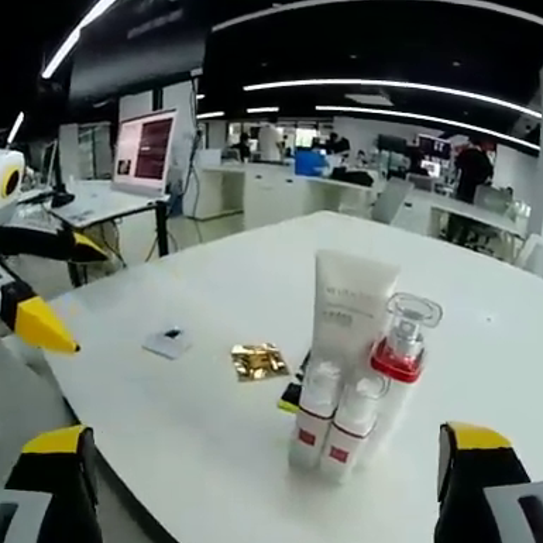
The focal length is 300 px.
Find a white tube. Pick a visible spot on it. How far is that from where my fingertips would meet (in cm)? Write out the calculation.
Where the fingertips would meet: at (291, 420), depth ≈ 12.8 cm
White tube: at (353, 287), depth ≈ 20.0 cm
Forward = object depth - fingertip depth = 20.0 - 12.8 = 7.2 cm
Right of the fingertips ≈ 4.9 cm
Down from the fingertips ≈ -6.3 cm
Straight-line distance = sqrt(forward^2 + right^2 + down^2) = sqrt(7.2^2 + 4.9^2 + (-6.3)^2) = 10.7 cm
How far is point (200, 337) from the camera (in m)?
0.420
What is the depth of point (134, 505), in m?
0.198
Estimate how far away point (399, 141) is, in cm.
424.5
